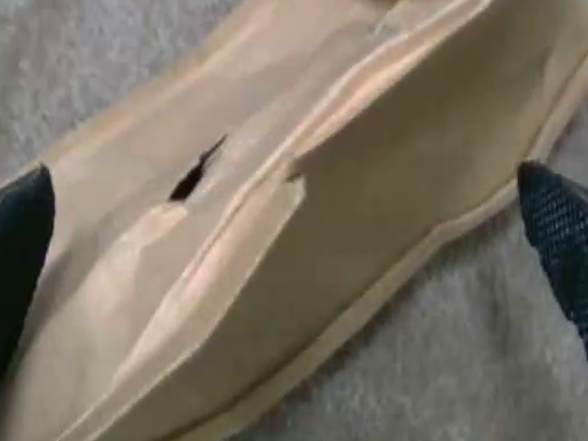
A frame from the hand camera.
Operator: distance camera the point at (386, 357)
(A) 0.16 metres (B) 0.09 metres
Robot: A
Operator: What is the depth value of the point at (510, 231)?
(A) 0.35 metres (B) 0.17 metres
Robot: B
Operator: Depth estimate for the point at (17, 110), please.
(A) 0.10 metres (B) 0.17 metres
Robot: B
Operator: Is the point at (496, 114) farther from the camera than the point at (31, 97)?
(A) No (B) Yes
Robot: A
